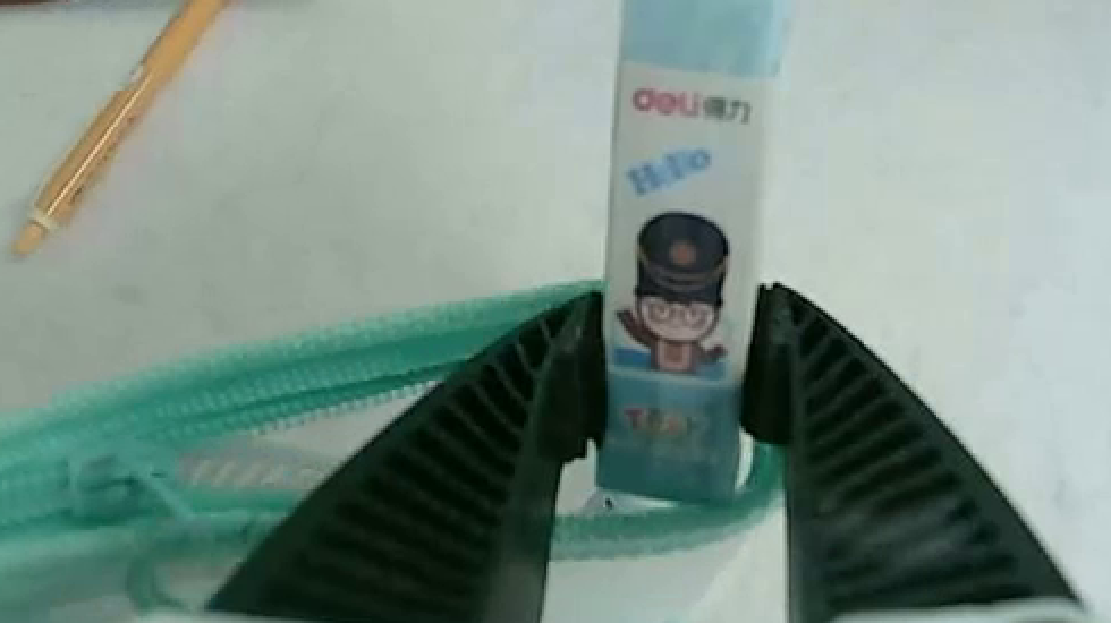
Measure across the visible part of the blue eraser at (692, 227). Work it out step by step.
Physical size: about 2.0 cm
Edge pixels: (608, 221), (757, 232)
Size in the image = sqrt((757 - 608)^2 + (232 - 221)^2) = 149 px
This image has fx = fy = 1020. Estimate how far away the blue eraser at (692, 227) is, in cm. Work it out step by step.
Depth = focal length * physical size / size in the image = 1020 * 2.0 / 149 = 13.7 cm
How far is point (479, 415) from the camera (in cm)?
11.5
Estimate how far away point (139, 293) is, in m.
0.32
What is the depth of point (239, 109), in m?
0.35
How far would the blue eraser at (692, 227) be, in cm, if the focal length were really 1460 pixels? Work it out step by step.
Depth = focal length * physical size / size in the image = 1460 * 2.0 / 149 = 19.6 cm
